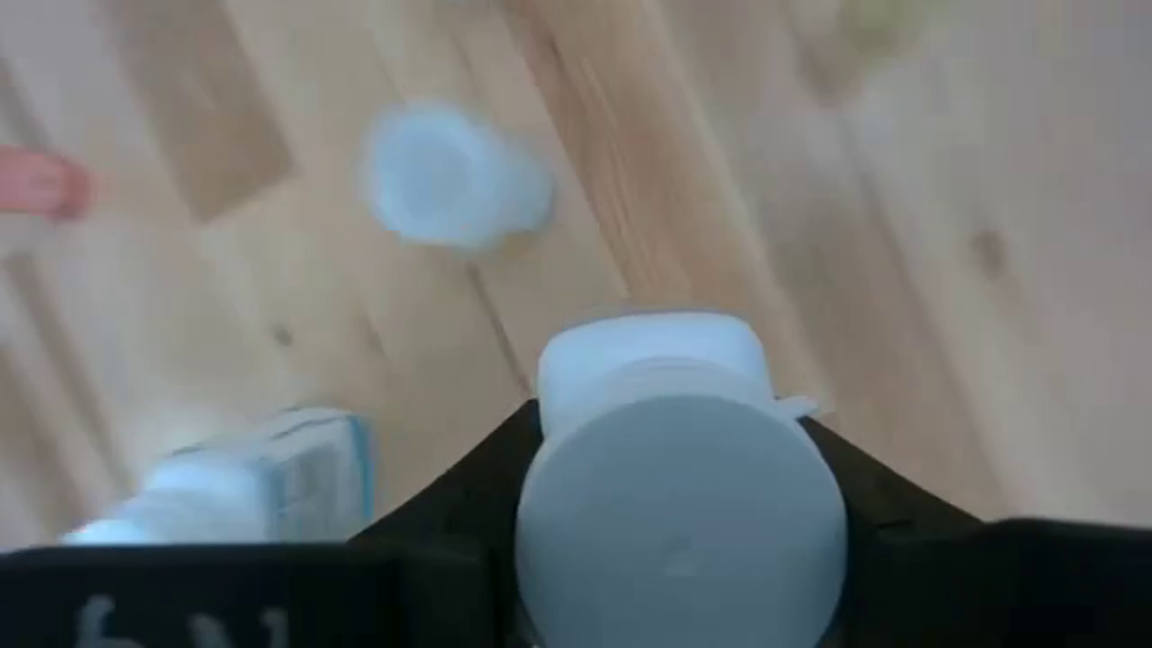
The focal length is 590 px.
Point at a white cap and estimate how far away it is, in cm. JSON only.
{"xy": [458, 186], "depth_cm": 13.8}
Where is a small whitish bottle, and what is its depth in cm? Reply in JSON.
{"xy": [274, 485], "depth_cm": 16.4}
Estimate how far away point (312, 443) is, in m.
0.188
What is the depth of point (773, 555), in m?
0.065
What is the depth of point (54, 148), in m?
0.223
